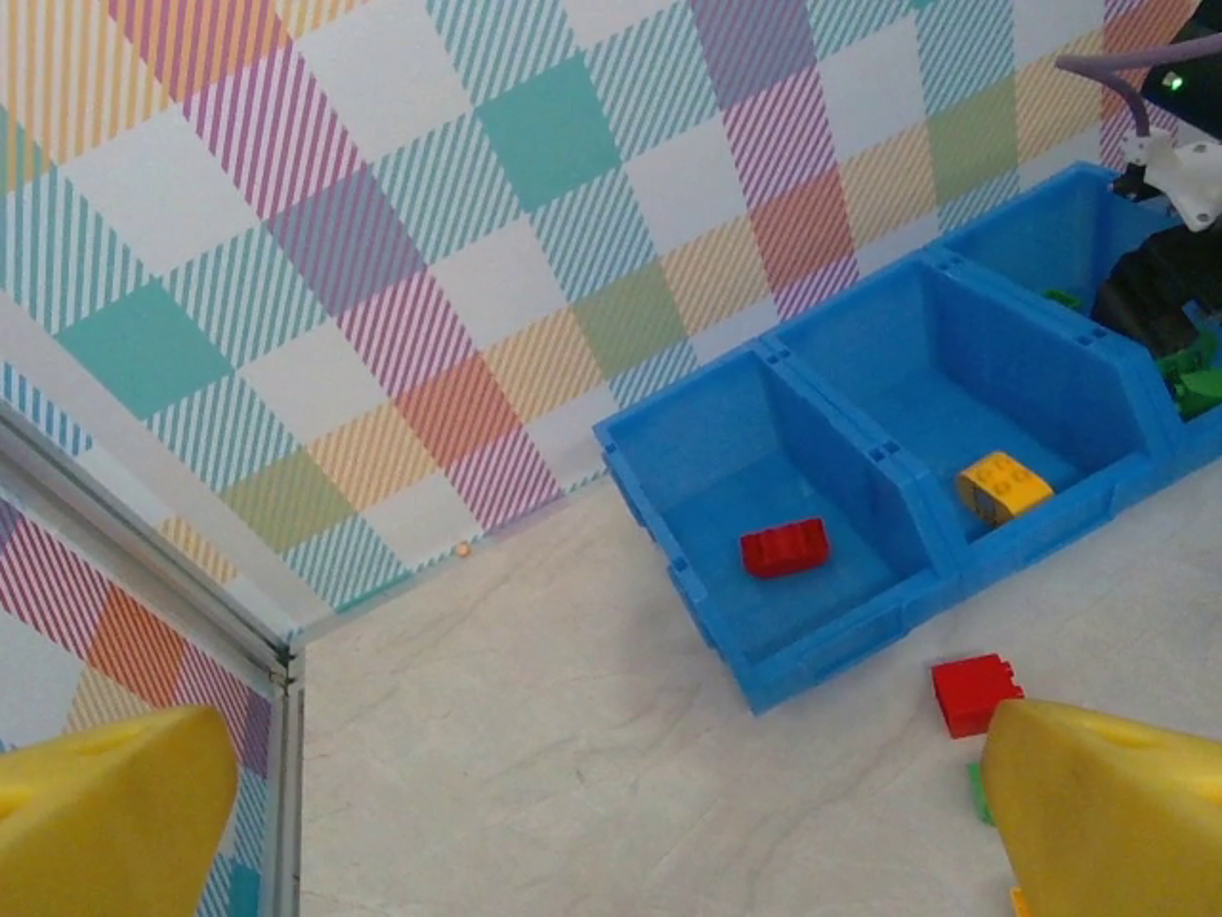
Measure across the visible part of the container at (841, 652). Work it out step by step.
Physical span ~ 31.5 cm
Edges: (671, 574), (1112, 334)
Apparent span = sqrt((1112 - 671)**2 + (574 - 334)**2) = 502 px
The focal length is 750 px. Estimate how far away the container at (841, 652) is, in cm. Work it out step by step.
Distance from the camera = focal length * physical span / apparent span = 750 * 31.5 / 502 = 47.1 cm
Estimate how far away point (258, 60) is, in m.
0.485
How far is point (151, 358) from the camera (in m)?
0.570
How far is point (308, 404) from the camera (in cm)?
62.9
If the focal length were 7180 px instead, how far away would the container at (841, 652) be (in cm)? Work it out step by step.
Distance from the camera = focal length * physical span / apparent span = 7180 * 31.5 / 502 = 450.5 cm
